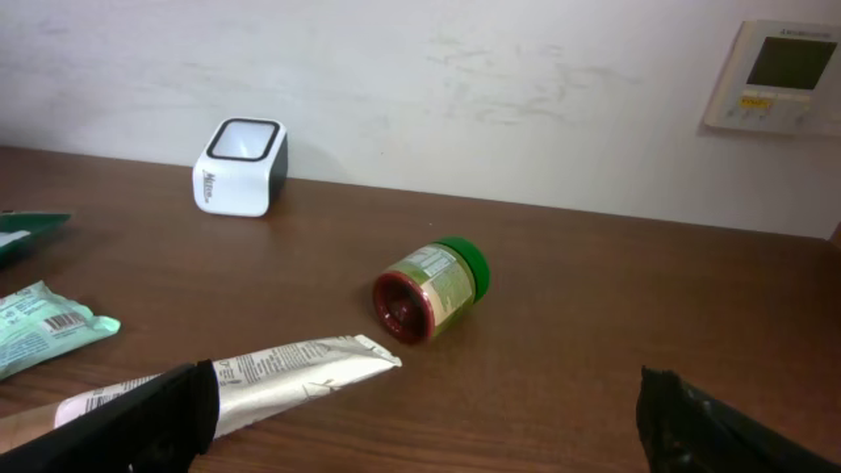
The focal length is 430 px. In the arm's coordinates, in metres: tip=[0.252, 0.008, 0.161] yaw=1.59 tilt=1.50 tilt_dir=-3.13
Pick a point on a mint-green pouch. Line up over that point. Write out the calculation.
Mint-green pouch: at (50, 326)
Going straight down, the gripper lands: below the image
Offset right in the image: about -0.252 m
Offset up in the image: about 0.165 m
Image right, in the arm's axes = (cos(yaw), sin(yaw)) = (cos(1.59), sin(1.59)) = (-0.019, 1.000)
Image up, in the arm's axes = (-sin(yaw), cos(yaw)) = (-1.000, -0.019)
Move = offset right * image right + offset up * image up = -0.252 * (-0.019, 1.000) + 0.165 * (-1.000, -0.019) = (-0.160, -0.255) m
Target = tip + move = (0.252, 0.008) + (-0.160, -0.255) = (0.092, -0.247) m
Length of the move = sqrt((-0.160)^2 + (-0.255)^2) = 0.301 m
Lined up before moving (within 0.02 m)? 0.301 >= 0.02, so no
